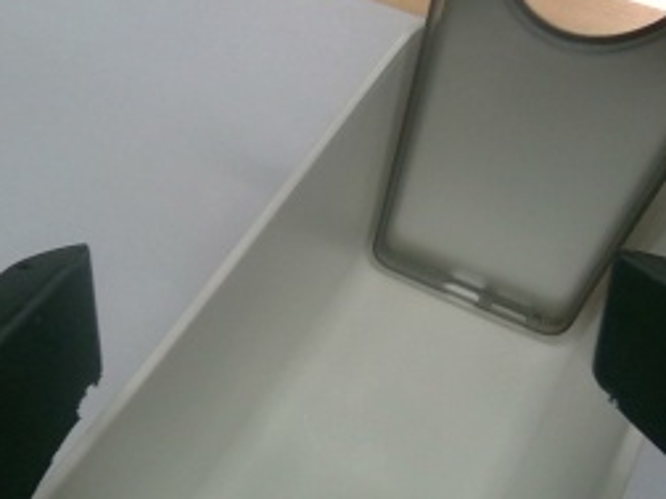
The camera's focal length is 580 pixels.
How far are the surface at (360, 151) and the surface at (255, 27) from each other? (in millimeters) Leave out the unit.
Answer:
182
Judging by depth only, is the bin @ (289, 365) nearer to the viewer than the surface at (654, 138)? True or false?
Answer:
false
What's the depth to the phone case @ (540, 154)? (in millimeters) Leave out the unit.
Answer:
191
Estimate the distance from the camera to the surface at (360, 151). (in millimeters) Leave out the unit.
Answer:
184
Report the point-to-point distance between the phone case @ (540, 154) and the bin @ (289, 365). (in millimeters) Leave out the unit.
Answer:
115
